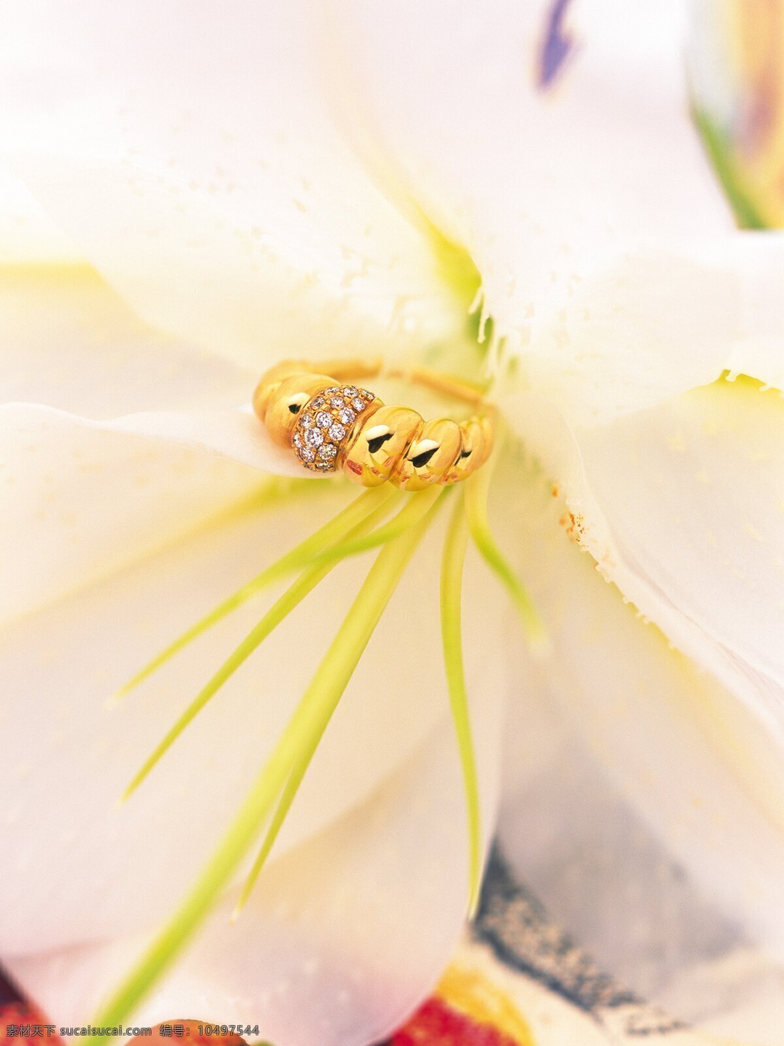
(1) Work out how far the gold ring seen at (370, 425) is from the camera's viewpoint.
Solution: Somewhere near 5.4 inches.
